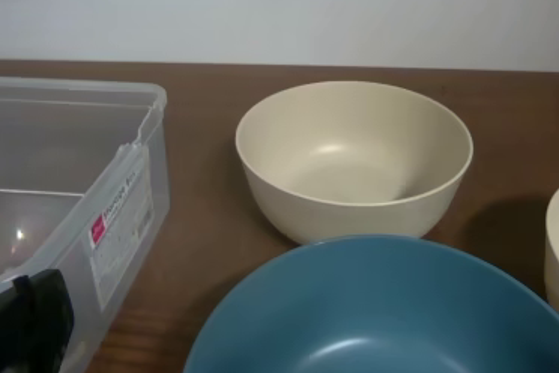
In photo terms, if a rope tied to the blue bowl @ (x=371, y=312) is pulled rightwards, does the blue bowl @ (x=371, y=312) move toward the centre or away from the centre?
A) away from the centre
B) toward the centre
A) away from the centre
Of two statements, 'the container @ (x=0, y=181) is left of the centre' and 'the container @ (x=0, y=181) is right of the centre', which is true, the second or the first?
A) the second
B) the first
B) the first
